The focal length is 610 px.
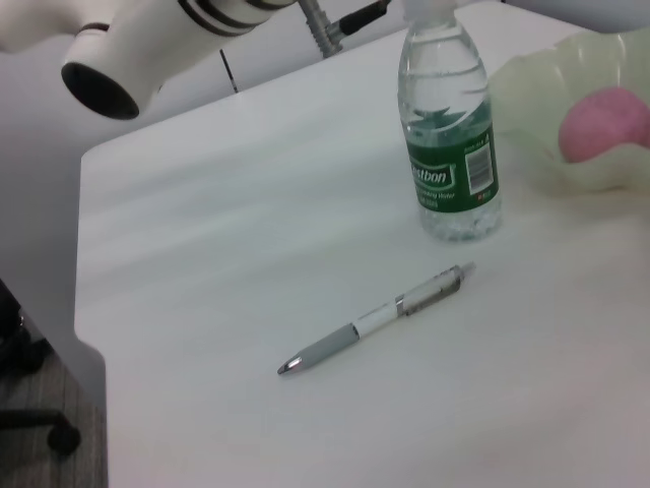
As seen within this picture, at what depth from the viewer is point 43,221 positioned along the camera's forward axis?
0.841m

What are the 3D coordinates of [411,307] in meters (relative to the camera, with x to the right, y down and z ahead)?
(0.052, 0.040, 0.397)

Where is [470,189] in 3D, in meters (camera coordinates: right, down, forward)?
(0.094, -0.038, 0.417)

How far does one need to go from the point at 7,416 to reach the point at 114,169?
3.148ft

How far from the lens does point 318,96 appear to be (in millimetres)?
745

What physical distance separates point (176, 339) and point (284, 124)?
337 millimetres

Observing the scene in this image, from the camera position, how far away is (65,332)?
0.944 m

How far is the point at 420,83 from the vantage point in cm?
38.5

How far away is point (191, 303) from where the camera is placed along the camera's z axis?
1.546ft

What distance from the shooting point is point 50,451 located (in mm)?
1446

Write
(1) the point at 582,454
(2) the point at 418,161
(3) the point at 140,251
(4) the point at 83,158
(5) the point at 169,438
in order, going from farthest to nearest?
1. (4) the point at 83,158
2. (3) the point at 140,251
3. (2) the point at 418,161
4. (5) the point at 169,438
5. (1) the point at 582,454

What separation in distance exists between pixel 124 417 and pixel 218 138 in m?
0.399

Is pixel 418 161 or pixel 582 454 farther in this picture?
pixel 418 161

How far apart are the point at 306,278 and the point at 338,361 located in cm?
9.4

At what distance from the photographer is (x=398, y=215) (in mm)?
497

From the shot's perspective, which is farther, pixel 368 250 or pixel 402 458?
pixel 368 250

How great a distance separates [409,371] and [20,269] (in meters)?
0.703

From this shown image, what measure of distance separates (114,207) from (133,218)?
42 mm

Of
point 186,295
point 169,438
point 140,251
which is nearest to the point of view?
point 169,438

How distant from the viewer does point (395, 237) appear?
18.60 inches

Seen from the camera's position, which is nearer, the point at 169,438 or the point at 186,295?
the point at 169,438

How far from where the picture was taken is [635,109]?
433 millimetres

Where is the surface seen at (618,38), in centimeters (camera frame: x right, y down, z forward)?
(24.9, -18.1, 54.1)
